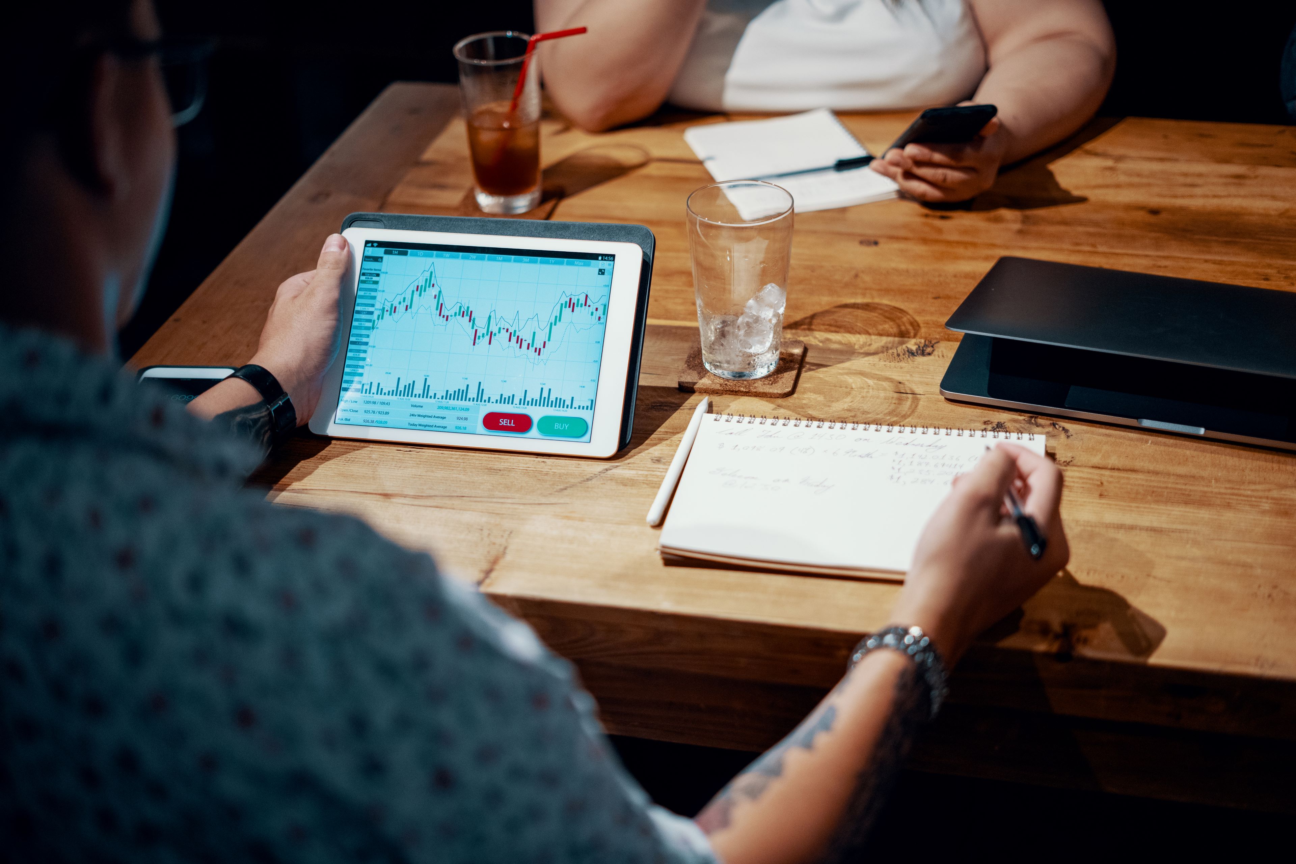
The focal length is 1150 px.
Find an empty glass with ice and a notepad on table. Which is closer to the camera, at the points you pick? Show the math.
Empty glass with ice: pixel (741, 274), depth ~ 83.0 cm
Notepad on table: pixel (818, 492), depth ~ 73.7 cm
Depths: 73.7 < 83.0
Answer: notepad on table
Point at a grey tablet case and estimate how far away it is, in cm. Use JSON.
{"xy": [556, 233], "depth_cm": 83.7}
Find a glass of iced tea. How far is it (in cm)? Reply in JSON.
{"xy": [502, 119], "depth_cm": 105.3}
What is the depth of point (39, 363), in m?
0.467
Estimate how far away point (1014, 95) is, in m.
1.103
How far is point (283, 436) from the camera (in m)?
0.819
